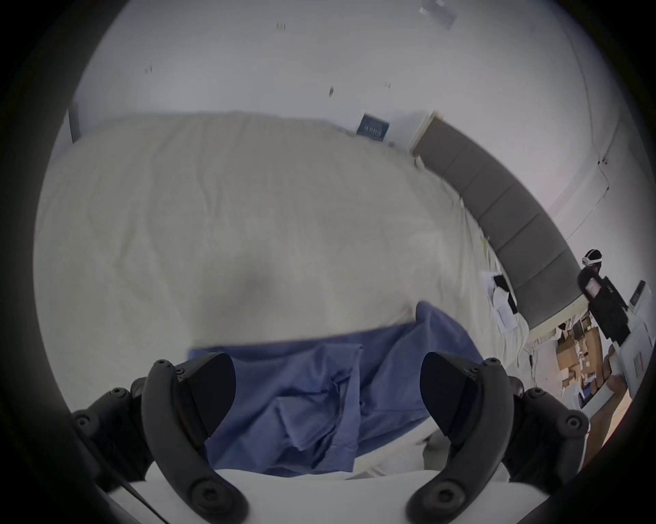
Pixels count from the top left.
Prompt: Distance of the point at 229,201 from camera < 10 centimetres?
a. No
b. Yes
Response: a

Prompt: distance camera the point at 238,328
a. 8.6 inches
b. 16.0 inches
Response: a

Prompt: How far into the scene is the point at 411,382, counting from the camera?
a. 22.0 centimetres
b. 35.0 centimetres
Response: a

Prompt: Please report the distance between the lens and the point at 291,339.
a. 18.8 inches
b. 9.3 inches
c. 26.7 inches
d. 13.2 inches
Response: b

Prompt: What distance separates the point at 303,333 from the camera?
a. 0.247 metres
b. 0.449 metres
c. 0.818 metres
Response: a

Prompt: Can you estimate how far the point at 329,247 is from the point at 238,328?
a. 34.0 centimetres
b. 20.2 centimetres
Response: b

